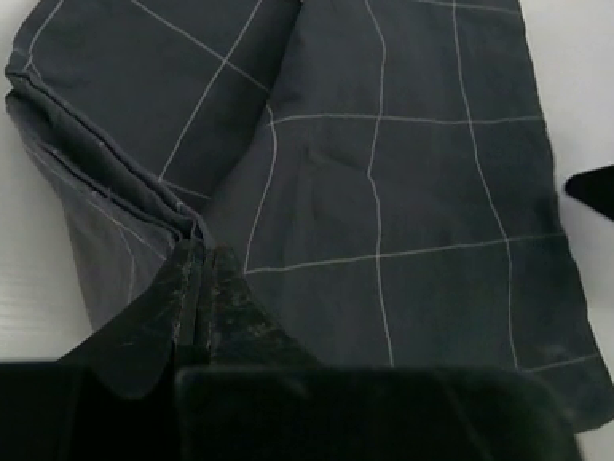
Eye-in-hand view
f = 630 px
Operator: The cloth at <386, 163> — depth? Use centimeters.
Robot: Approximately 40.0 centimeters.
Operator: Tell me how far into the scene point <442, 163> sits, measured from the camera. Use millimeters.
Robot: Approximately 424 millimeters.
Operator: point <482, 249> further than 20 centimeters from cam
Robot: Yep.
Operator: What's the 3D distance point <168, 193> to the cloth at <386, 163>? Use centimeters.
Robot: Approximately 15.6 centimeters.
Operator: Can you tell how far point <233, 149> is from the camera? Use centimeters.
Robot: Approximately 35.8 centimeters.
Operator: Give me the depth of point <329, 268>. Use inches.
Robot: Approximately 14.1 inches.
